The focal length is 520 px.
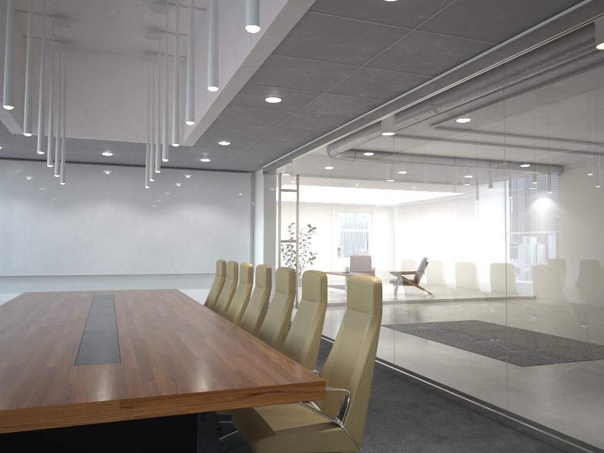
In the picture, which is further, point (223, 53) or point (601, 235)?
point (223, 53)

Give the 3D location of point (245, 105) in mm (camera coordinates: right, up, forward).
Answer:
(-761, 1621, 6993)

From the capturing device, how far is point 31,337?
161 inches

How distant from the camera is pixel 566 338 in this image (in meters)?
4.15

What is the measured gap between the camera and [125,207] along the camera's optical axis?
12.0m

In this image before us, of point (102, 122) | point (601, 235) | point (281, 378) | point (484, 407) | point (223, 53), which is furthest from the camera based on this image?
point (102, 122)

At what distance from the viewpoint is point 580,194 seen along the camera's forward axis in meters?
4.05

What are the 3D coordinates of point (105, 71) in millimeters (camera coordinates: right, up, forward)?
(-3427, 2716, 9141)

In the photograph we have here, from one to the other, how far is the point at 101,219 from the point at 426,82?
8468 mm

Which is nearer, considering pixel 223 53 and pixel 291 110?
pixel 223 53

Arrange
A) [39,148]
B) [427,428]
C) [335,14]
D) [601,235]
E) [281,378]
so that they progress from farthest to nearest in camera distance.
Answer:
[39,148], [427,428], [335,14], [601,235], [281,378]

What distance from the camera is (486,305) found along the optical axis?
16.5ft

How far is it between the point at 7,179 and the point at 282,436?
10346 mm

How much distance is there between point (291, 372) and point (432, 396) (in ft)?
10.6

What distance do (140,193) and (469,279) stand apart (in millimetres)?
8856

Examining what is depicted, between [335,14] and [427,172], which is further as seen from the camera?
[427,172]

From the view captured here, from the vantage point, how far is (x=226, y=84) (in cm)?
608

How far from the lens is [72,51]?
29.4 ft

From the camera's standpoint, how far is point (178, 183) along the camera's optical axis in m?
12.5

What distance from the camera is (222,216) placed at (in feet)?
42.0

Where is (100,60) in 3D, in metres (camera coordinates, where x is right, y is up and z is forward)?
(-3.51, 2.89, 9.12)

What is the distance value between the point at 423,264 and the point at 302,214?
4086 millimetres

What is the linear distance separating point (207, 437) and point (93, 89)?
6.85 metres
